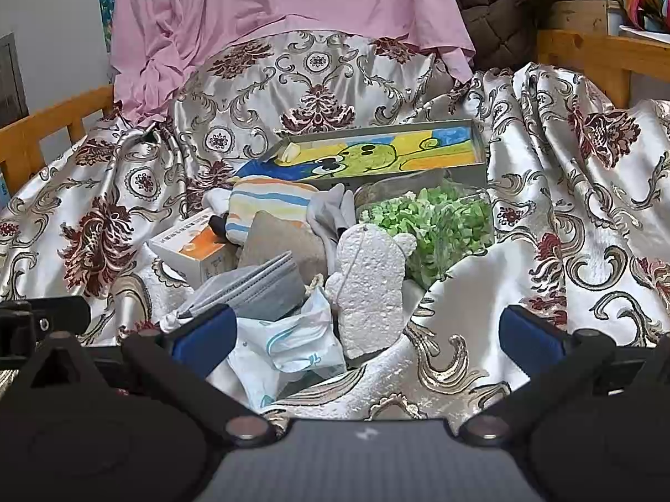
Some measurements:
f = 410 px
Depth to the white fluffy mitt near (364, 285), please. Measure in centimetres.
28.8 cm
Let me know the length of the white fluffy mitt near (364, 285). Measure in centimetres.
9.9 cm
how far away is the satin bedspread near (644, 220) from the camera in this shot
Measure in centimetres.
34.2 cm
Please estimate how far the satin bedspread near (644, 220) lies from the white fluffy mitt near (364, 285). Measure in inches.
11.2 in
